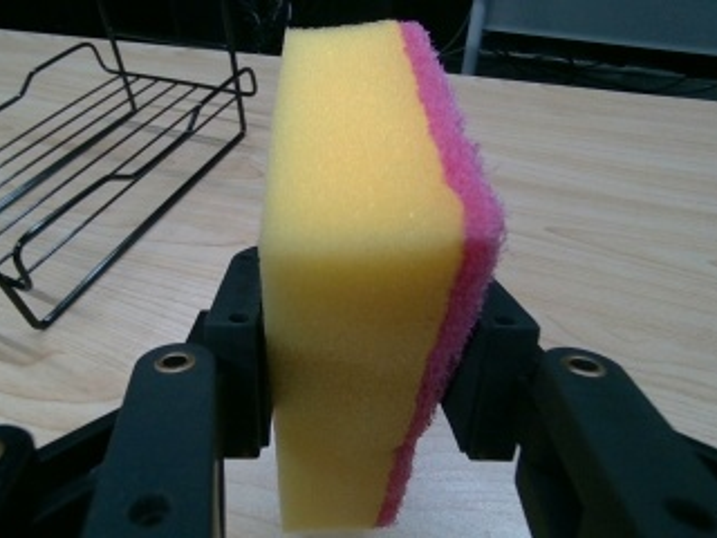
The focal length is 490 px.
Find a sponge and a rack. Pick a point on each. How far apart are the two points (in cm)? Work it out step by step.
Sponge: at (382, 218), depth ≈ 6.0 cm
Rack: at (137, 131), depth ≈ 37.4 cm
Difference across the image ≈ 17.3 cm
Depth difference = 37.4 - 6.0 = 31.4 cm
Distance = √(difference across the image² + depth difference²) = √(17.3² + 31.4²) = 35.9 cm
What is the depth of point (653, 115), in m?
0.337
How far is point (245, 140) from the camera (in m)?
0.352
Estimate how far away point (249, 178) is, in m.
0.317
